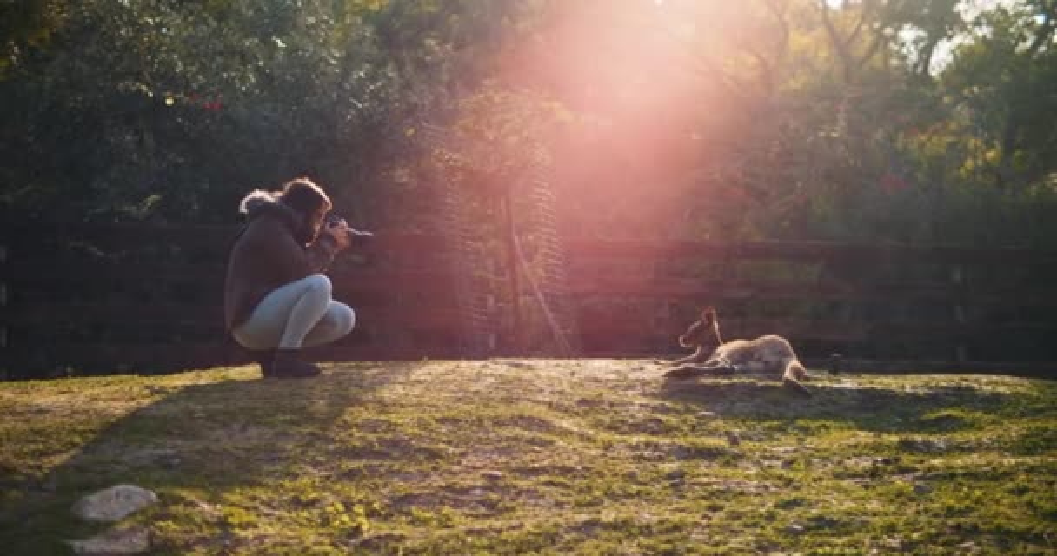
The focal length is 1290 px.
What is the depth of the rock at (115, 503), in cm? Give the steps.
Edge pixels: (76, 515), (153, 491)
Real span ≈ 37.9 cm
Apparent span = √((153 - 76)² + (515 - 491)²) = 81 px
Distance from the camera = focal length × real span / apparent span = 1290 × 37.9 / 81 = 603.6 cm
